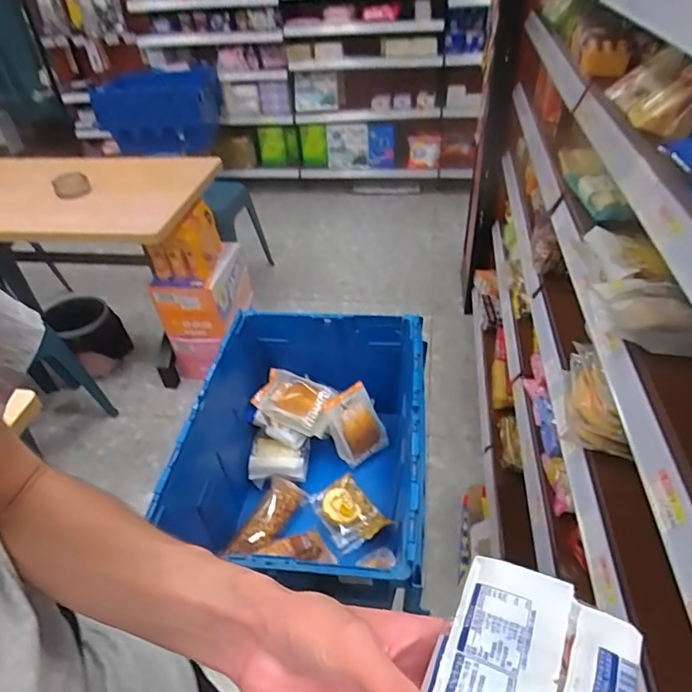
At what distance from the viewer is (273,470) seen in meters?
1.060

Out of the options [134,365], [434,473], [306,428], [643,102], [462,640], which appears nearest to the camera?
[462,640]

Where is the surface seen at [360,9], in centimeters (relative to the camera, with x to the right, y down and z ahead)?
(6.6, -153.3, 231.7)

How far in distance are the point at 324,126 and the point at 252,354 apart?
1984 millimetres

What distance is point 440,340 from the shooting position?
208.0 cm

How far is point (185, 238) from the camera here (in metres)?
1.634

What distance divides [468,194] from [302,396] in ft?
6.047

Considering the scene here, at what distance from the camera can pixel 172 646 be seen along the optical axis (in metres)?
0.308

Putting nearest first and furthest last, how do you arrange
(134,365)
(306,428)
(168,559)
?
(168,559) → (306,428) → (134,365)

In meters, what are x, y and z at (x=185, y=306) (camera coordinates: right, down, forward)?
(-0.548, -0.134, 1.740)

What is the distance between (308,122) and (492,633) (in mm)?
2839

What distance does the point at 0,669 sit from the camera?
0.312 metres

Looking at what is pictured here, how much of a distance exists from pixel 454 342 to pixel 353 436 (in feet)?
3.408

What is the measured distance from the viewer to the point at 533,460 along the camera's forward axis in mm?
1156

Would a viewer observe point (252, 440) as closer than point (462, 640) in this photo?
No

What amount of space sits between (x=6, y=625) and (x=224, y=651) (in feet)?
0.531

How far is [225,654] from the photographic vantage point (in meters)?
0.284

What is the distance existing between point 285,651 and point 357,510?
0.771m

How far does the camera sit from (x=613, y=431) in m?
0.758

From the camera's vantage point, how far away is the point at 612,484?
0.773 metres

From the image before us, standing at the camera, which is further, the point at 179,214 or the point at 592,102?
the point at 179,214

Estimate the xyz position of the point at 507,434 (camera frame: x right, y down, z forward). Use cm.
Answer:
(46.8, 25.6, 145.7)

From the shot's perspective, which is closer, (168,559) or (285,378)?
(168,559)
